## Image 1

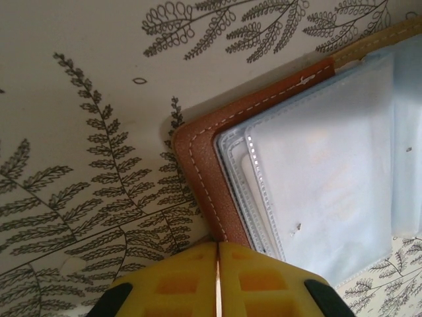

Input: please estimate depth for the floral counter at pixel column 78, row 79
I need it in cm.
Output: 6
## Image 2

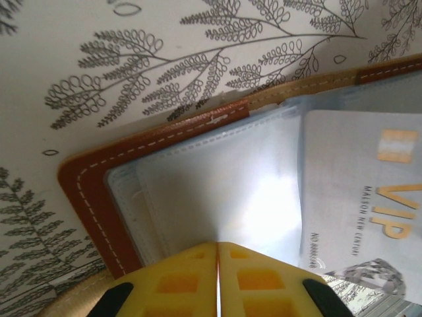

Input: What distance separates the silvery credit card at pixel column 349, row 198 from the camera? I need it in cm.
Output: 9
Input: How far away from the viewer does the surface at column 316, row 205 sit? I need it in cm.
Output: 10
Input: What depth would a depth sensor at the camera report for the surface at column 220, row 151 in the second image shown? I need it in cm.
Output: 8
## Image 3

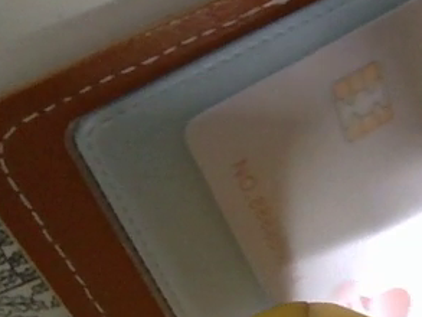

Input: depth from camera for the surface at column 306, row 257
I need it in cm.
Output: 9
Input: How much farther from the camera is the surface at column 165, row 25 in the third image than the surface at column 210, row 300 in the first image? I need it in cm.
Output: 2
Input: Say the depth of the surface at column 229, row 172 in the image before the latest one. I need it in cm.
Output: 8
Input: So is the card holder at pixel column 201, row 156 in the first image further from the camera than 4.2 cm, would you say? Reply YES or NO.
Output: YES
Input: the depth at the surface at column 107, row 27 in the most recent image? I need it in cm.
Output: 8
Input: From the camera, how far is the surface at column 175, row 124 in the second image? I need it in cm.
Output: 7
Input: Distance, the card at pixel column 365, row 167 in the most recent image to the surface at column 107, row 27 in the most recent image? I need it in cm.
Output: 4
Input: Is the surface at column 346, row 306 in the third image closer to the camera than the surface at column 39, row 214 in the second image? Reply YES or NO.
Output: NO
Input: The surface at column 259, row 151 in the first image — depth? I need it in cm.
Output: 8
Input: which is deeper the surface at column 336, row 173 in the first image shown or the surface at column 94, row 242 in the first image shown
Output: surface at column 336, row 173 in the first image shown
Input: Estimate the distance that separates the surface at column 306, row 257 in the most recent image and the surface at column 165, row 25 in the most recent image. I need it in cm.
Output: 4
